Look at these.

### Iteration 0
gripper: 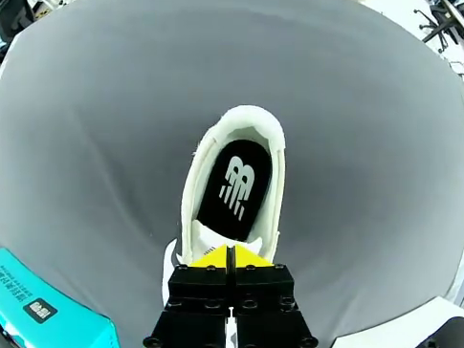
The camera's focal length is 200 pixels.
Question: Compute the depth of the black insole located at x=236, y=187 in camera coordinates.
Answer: approx. 0.201 m

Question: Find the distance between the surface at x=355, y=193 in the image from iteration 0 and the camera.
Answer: approx. 0.243 m

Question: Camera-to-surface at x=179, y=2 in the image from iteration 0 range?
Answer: approx. 0.247 m


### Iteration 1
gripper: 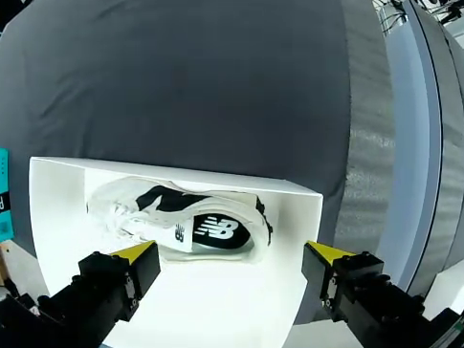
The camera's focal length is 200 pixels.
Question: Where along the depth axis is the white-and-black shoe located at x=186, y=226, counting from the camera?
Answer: approx. 0.234 m

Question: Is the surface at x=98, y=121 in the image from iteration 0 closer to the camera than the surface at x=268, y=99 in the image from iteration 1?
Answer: yes

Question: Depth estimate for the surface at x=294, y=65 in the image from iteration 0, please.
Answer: approx. 0.246 m

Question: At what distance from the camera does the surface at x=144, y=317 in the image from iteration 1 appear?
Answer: approx. 0.328 m

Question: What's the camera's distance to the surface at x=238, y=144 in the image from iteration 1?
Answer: approx. 0.316 m

